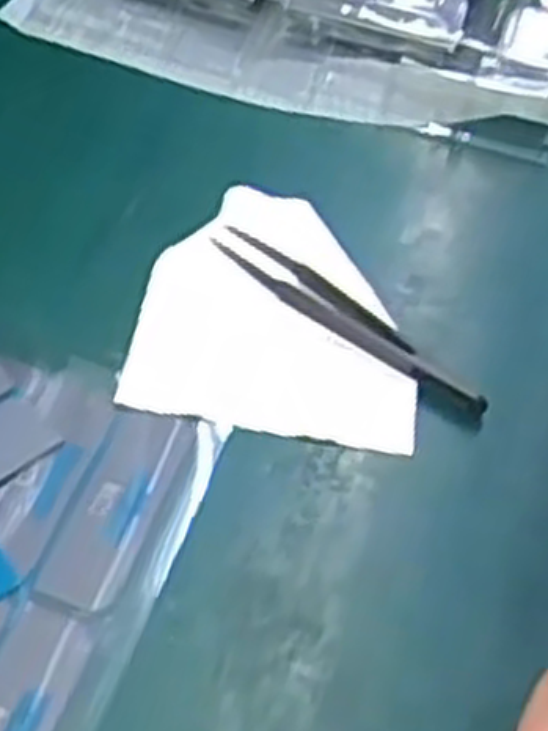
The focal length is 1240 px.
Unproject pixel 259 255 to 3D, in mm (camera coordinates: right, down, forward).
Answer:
(-5, -40, 445)

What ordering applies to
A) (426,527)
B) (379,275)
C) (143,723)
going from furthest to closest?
(379,275)
(426,527)
(143,723)

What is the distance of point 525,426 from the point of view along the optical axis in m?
0.419

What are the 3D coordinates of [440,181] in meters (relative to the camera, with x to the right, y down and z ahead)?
(0.065, -0.073, 0.489)

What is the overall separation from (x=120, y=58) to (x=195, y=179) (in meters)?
0.085

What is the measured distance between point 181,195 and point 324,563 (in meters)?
0.157

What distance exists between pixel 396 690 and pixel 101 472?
10.9 centimetres

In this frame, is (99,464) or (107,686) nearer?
(107,686)

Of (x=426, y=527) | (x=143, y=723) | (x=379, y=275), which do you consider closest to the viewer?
(x=143, y=723)

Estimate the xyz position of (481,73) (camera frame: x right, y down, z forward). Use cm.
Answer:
(8.3, -11.7, 49.4)

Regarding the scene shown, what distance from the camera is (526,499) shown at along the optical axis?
0.405 metres

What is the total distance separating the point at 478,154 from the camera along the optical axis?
49.6cm

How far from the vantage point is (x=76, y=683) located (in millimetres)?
357

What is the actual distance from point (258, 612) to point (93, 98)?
0.236 metres

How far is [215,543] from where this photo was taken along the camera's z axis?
15.24 inches

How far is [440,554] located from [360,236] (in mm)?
128

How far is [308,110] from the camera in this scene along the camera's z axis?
506 millimetres

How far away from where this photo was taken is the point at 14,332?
427 millimetres

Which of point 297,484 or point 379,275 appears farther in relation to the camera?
point 379,275

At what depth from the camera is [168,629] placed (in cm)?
37.0

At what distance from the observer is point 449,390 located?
418 millimetres

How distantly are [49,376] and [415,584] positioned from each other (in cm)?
13.5

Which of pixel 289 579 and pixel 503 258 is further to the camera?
pixel 503 258
